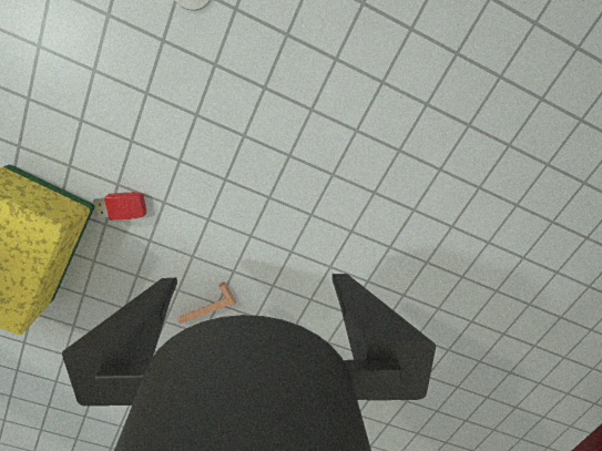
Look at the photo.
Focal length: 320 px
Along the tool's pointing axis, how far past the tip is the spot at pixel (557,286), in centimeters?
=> About 5.9 cm
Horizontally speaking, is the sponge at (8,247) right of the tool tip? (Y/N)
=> N
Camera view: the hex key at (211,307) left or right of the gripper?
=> Left
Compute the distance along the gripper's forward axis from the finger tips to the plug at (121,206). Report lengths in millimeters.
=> About 45 mm
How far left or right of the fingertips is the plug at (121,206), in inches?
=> 3.7 in left
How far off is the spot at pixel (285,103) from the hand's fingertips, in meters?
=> About 0.114 m
